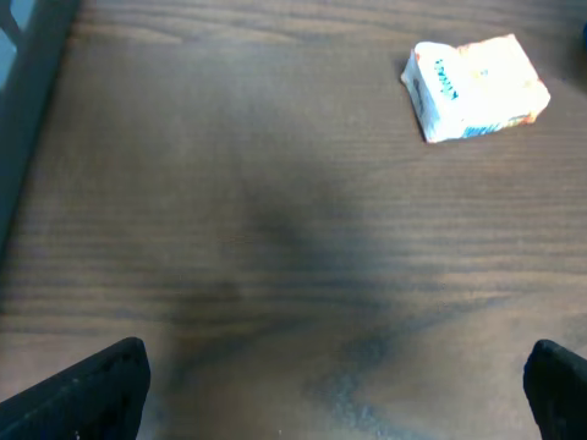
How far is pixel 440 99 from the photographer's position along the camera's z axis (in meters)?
0.208

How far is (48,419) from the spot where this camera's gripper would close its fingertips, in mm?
55

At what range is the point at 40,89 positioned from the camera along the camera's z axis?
222mm

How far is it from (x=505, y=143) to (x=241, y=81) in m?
0.165

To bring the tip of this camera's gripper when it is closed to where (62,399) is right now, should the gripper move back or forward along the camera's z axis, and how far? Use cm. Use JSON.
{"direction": "back", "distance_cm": 2.1}

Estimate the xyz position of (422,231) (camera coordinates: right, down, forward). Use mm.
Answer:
(69, 6, 207)

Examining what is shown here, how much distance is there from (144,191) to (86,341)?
7.6 cm

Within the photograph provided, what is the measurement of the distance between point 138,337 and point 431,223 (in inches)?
6.01

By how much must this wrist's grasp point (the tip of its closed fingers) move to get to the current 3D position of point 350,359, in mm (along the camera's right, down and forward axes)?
(17, 31, 86)

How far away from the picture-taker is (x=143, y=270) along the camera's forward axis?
0.197 m

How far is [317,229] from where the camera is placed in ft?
0.679

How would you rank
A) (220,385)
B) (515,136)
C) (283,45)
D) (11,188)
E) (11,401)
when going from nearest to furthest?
(11,401), (220,385), (11,188), (515,136), (283,45)

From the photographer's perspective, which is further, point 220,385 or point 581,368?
point 220,385

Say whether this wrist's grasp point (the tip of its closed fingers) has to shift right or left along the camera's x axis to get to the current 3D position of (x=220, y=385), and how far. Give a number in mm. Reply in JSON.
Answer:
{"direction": "left", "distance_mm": 40}

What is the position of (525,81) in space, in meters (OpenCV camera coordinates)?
(0.133, -0.080, 0.214)

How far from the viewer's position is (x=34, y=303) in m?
0.191

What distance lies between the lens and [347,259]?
20.0cm

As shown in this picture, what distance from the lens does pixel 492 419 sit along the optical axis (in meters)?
0.170

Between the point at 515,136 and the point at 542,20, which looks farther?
the point at 542,20

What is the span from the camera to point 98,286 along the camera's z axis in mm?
194

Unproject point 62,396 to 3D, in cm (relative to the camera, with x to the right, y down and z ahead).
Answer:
(-4.1, 3.1, 7.4)

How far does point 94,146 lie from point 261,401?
15.9 cm

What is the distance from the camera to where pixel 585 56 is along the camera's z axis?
26.2 cm

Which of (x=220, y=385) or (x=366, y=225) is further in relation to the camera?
(x=366, y=225)

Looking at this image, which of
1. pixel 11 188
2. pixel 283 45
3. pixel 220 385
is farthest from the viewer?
pixel 283 45

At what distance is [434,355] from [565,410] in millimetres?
110
